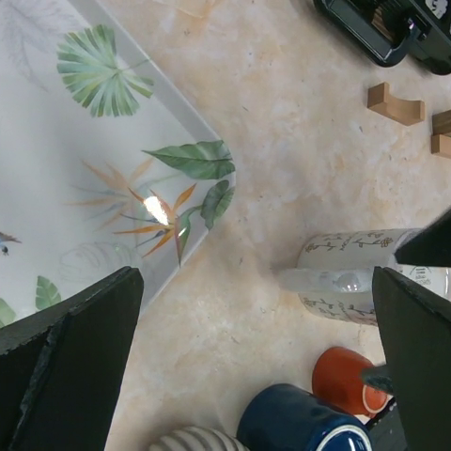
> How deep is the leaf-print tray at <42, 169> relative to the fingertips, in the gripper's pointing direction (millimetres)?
131 mm.
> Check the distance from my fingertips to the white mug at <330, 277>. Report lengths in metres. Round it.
0.19 m.
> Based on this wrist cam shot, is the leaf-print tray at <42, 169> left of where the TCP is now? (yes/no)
Yes.
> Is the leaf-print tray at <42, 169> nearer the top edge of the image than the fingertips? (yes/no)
Yes.
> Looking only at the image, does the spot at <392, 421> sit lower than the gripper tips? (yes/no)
Yes.
